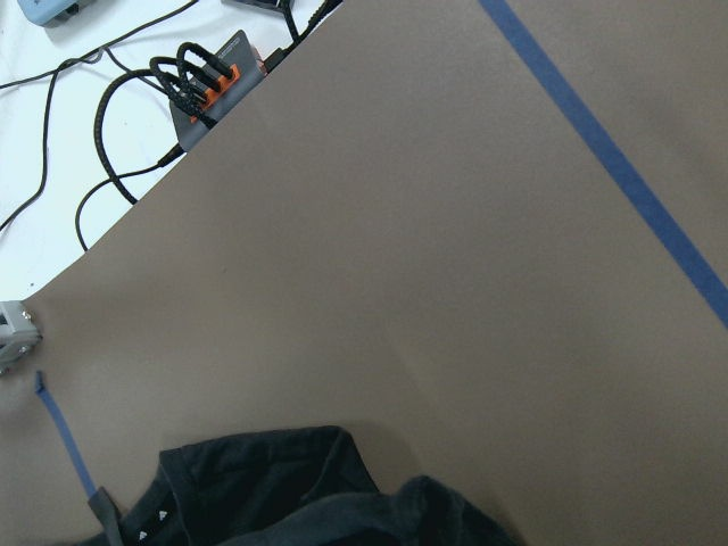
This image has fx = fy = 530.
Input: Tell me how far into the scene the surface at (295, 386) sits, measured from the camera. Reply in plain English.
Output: 31.4 centimetres or so.
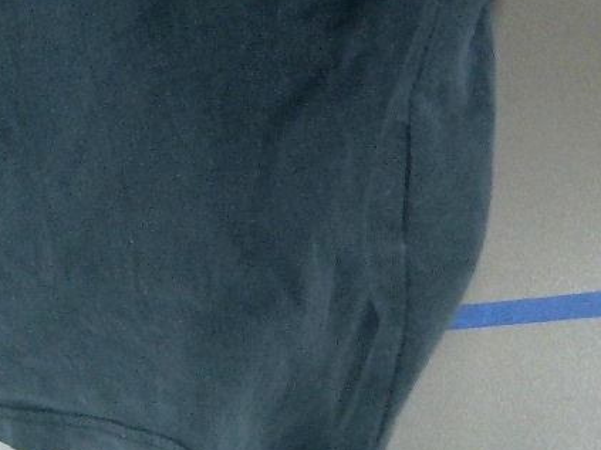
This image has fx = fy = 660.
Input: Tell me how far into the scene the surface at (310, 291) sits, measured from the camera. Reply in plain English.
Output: 26.2 centimetres or so.
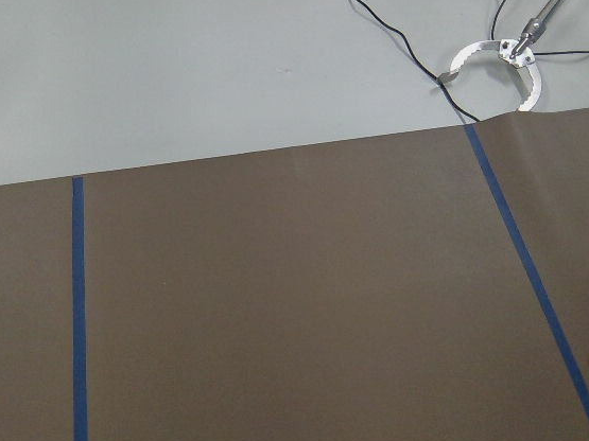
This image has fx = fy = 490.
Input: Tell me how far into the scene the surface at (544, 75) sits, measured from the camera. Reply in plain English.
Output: 72.2 centimetres or so.
